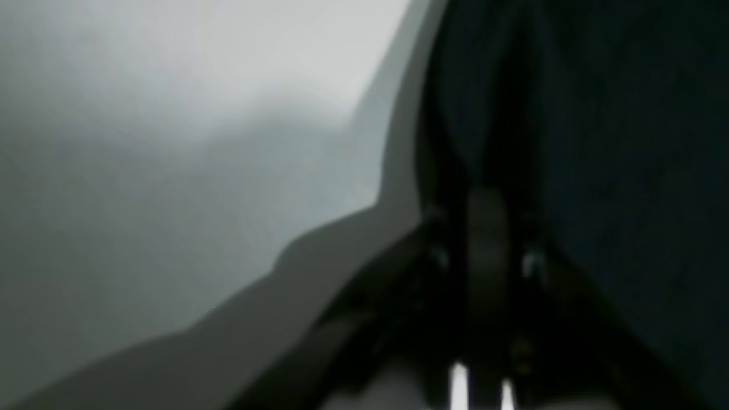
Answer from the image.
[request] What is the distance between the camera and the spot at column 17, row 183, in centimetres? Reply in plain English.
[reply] Around 10.1 cm.
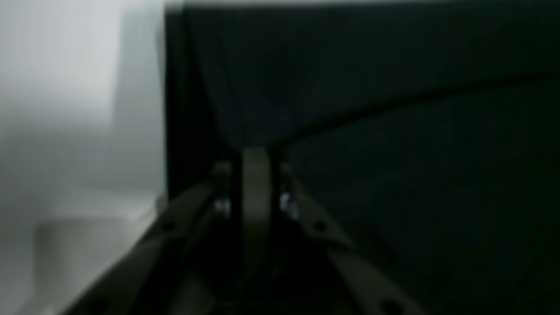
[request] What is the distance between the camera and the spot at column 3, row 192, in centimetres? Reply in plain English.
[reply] Around 16.3 cm.
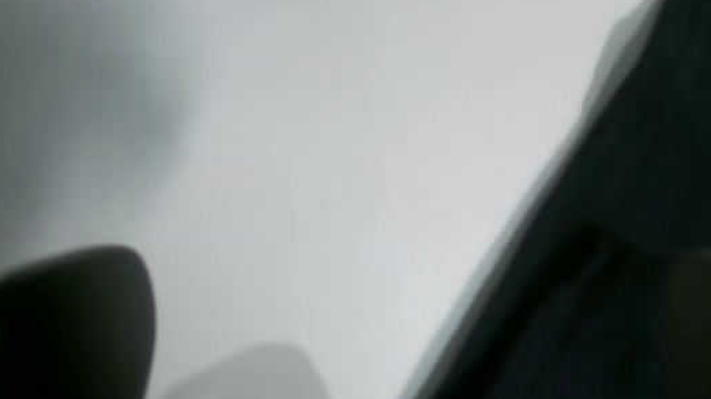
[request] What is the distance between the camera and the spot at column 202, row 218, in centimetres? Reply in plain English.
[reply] Around 19.5 cm.
